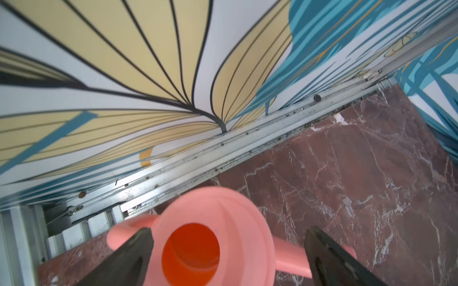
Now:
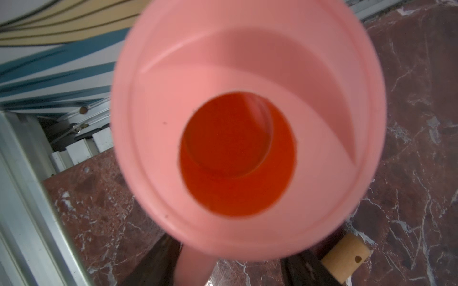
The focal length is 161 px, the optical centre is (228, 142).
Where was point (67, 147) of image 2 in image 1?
[63, 232]
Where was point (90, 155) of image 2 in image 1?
[83, 238]
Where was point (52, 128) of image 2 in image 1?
[49, 211]
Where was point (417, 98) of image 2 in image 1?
[333, 184]
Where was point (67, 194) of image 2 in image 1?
[56, 279]
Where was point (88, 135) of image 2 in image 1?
[85, 219]
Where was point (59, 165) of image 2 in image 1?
[51, 249]
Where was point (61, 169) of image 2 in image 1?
[53, 253]
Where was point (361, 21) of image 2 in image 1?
[292, 130]
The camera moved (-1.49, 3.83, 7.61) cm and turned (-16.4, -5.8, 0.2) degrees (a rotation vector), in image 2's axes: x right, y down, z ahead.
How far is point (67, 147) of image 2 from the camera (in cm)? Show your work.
In image 1: (63, 232)
Lens distortion: small, but non-square pixels can throw off triangulation
Depth by eye ~ 17.4 cm
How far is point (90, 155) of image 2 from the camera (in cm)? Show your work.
In image 1: (83, 238)
Lens distortion: small, but non-square pixels can throw off triangulation
Depth by eye ~ 17.6 cm
